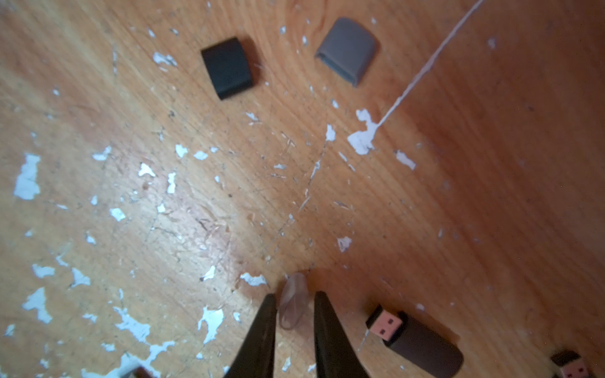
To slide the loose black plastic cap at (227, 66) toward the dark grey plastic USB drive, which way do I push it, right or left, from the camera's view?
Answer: right
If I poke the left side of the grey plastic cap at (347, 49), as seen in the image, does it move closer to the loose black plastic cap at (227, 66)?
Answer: no
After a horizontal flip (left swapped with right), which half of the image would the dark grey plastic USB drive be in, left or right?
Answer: left
